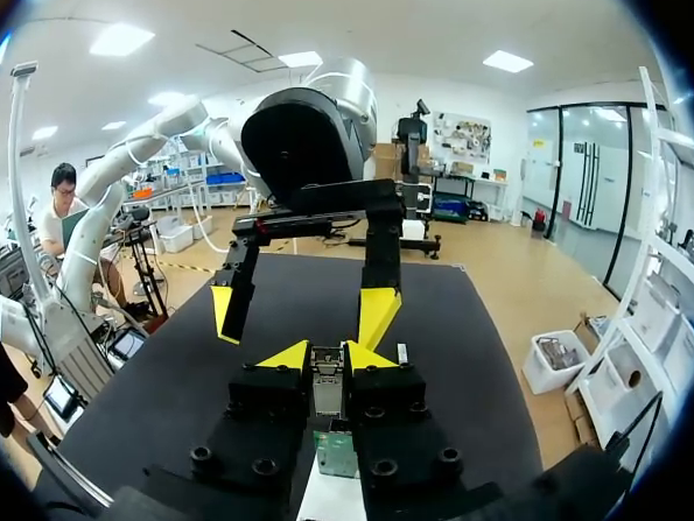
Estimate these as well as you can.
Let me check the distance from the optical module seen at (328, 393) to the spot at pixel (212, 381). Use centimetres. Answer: 31.1 centimetres.
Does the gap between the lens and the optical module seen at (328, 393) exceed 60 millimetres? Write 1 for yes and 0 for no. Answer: 1
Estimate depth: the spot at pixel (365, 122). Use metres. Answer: 0.205 metres.
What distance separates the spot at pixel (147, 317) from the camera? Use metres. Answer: 1.372 metres.
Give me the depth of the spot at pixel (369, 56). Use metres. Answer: 2.604 metres.
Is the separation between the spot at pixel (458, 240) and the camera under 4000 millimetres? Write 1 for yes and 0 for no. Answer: 1
